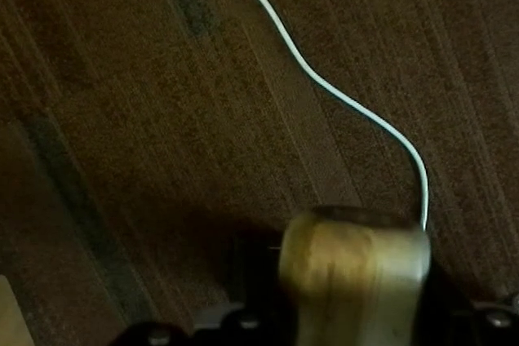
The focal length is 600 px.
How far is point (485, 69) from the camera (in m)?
1.00
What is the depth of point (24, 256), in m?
0.98
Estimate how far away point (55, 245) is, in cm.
97.8
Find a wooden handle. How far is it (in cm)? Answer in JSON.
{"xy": [352, 268], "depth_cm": 13.5}
